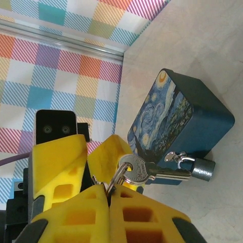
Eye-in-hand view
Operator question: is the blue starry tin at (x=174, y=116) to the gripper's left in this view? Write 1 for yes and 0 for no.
0
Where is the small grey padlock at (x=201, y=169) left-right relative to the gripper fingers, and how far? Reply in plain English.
Relative to the jaws, the side-to-side position of the small grey padlock at (x=201, y=169) is 13.8cm right.
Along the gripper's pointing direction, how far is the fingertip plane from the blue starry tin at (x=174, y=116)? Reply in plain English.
Along the tool axis, the blue starry tin at (x=174, y=116) sits beyond the tool tip by 19.4cm.
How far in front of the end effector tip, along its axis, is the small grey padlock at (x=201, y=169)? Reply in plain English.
Projected onto the approach axis, the distance from the fingertips to the small grey padlock at (x=201, y=169) comes to 16.3cm.
